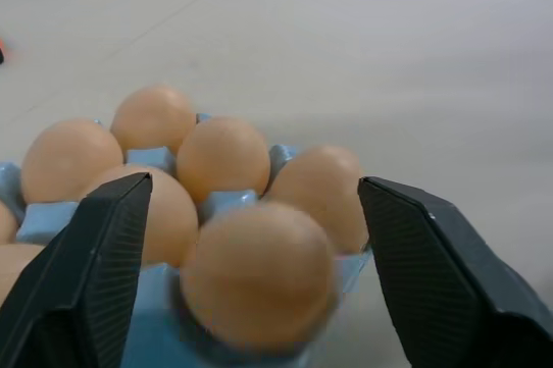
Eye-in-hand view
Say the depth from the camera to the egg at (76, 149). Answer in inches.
6.6 inches
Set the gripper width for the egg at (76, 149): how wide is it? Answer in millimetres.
44 millimetres
